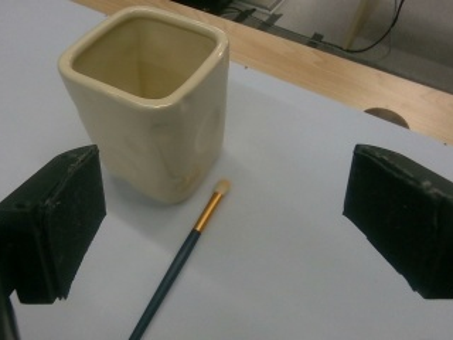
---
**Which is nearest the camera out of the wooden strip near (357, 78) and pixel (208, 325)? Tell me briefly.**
Pixel (208, 325), by the look of it.

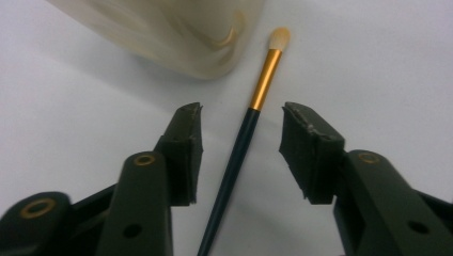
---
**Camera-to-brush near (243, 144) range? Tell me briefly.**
13.4cm or so.

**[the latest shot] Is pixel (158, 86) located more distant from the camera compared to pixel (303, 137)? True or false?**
true

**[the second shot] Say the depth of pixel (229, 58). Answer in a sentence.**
Pixel (229, 58) sits about 12.7cm away.

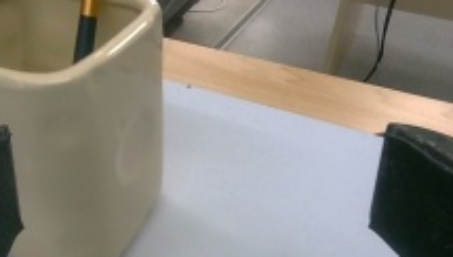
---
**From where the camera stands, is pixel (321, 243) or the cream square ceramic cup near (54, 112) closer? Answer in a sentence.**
Pretty sure it's the cream square ceramic cup near (54, 112).

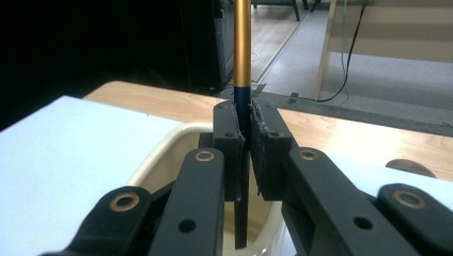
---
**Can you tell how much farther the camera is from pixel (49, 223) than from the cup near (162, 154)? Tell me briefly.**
About 8.9cm.

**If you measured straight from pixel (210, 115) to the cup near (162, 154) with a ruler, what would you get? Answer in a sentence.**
I'd say 24.4cm.

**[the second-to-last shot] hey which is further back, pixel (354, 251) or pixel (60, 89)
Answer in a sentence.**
Pixel (354, 251) is the more distant one.

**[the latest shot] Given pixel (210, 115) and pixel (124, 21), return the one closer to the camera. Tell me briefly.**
Pixel (210, 115), I think.

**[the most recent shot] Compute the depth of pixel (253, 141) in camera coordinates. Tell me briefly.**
10.0cm, roughly.

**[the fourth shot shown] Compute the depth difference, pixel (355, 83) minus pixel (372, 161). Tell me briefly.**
141.5cm.

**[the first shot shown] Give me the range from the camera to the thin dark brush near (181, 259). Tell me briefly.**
21.4cm or so.

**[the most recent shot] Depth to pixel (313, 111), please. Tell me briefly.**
About 150.2cm from the camera.

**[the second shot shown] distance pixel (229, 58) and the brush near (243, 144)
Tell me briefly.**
roughly 4.9cm

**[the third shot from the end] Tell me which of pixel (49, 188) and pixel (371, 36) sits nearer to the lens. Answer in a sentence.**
It looks like pixel (371, 36) is nearer.

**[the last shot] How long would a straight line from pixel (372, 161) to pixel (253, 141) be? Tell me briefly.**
25.1cm or so.

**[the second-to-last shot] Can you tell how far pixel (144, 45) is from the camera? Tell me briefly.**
Around 17.1cm.

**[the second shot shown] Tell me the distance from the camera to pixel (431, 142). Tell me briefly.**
12.4cm or so.

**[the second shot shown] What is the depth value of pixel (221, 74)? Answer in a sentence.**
It's roughly 13.6cm from the lens.

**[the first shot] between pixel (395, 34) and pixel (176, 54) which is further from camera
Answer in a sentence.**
That's pixel (395, 34).

